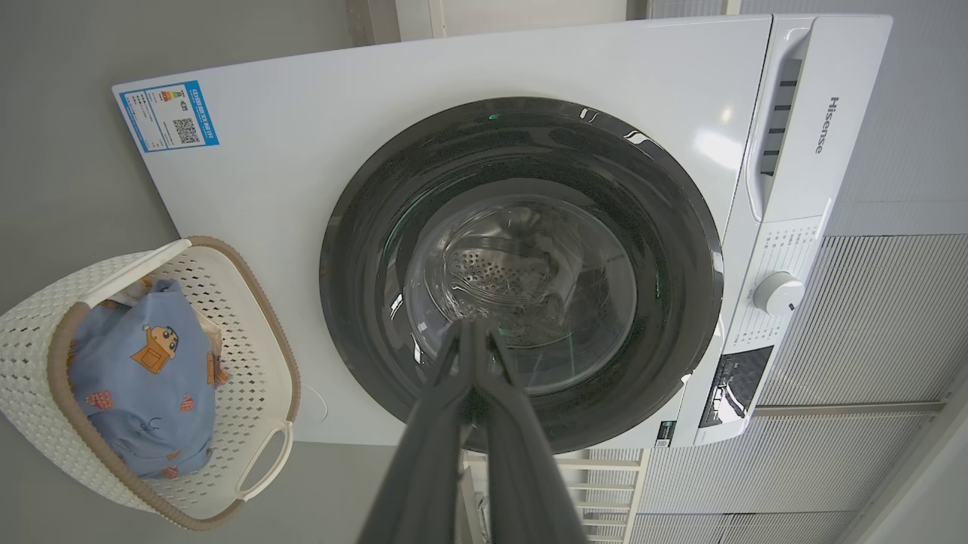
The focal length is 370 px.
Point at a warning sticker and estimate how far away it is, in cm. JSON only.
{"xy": [166, 108], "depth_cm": 38.2}
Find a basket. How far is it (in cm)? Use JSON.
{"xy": [197, 499], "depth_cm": 39.7}
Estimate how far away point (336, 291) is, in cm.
43.8
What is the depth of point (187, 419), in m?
0.407
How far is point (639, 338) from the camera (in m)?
0.467
